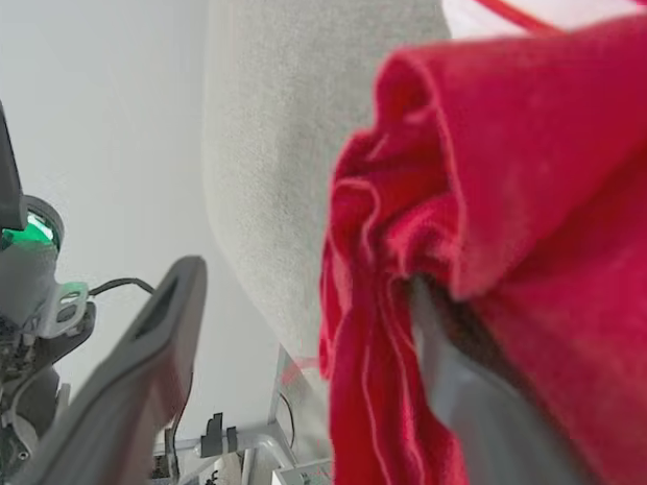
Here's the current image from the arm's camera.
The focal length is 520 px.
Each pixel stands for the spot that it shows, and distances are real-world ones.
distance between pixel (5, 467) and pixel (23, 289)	77 millimeters.
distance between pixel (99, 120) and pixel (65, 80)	63 millimeters.
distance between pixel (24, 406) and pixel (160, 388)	160 millimeters.
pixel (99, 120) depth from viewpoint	664 millimeters.
